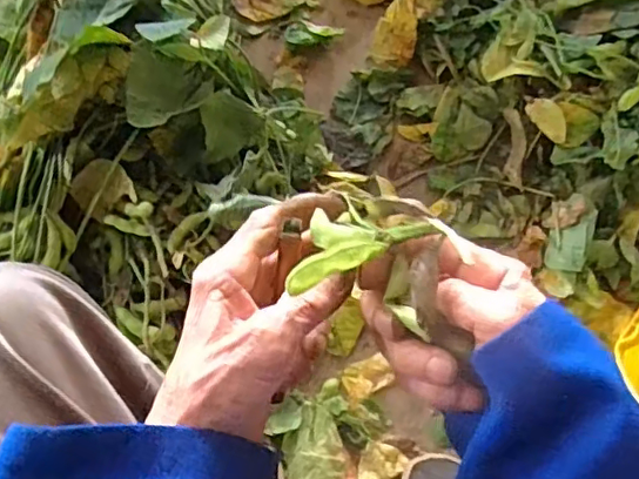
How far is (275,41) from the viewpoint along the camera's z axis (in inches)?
31.53

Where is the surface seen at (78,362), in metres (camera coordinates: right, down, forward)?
(-0.122, 0.062, 0.329)

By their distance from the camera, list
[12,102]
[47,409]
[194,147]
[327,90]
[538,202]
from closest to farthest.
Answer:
1. [47,409]
2. [12,102]
3. [194,147]
4. [538,202]
5. [327,90]

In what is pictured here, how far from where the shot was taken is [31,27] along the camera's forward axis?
629 millimetres

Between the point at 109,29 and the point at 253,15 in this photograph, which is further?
the point at 253,15

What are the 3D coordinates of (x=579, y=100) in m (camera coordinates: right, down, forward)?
(0.266, -0.143, 0.684)

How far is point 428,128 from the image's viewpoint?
0.748 metres

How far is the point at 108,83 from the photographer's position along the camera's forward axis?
605 millimetres

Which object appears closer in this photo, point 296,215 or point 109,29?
point 296,215

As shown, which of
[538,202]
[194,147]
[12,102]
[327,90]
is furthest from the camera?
[327,90]

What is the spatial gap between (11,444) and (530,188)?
1.881 ft

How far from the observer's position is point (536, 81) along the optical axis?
0.726m

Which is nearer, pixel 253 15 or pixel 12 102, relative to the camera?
pixel 12 102

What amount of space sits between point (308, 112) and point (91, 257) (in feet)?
0.936

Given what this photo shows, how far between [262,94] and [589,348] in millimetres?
525

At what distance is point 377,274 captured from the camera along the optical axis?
30.7 centimetres

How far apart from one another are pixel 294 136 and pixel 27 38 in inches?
11.05

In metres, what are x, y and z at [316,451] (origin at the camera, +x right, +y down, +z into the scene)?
(-0.003, 0.202, 0.629)

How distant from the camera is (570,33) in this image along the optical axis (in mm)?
697

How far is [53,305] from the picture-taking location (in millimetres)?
330

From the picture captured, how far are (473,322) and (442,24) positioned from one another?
558 mm

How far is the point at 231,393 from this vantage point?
11.36 inches

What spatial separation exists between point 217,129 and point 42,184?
0.565ft
